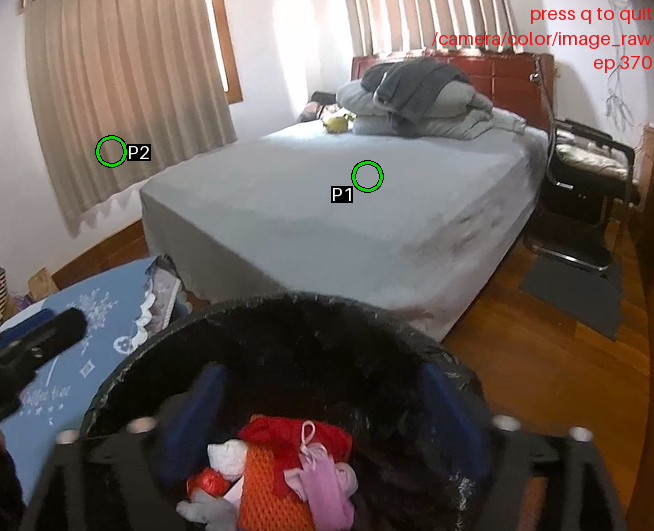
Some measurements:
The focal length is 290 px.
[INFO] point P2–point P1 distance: 1915 mm
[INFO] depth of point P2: 1555 mm
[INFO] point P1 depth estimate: 774 mm
